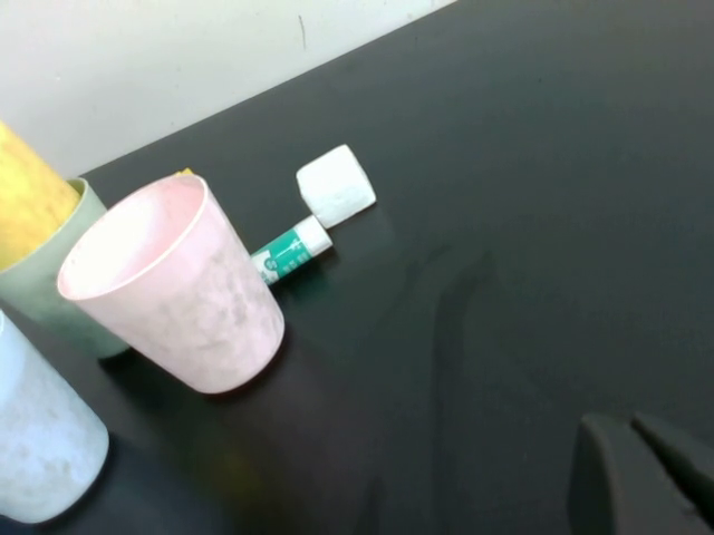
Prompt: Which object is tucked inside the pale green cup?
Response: A yellow cup is inside the pale green cup.

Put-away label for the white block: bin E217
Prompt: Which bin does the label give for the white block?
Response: Bin E217

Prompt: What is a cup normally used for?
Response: A cup is normally used for holding drinks.

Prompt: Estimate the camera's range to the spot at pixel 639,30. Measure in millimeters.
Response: 335

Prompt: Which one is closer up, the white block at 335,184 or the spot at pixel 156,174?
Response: white block at 335,184

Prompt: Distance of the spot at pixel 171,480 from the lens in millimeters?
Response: 270

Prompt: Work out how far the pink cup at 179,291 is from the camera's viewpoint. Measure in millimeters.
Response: 247

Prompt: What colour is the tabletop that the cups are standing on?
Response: The tabletop is black.

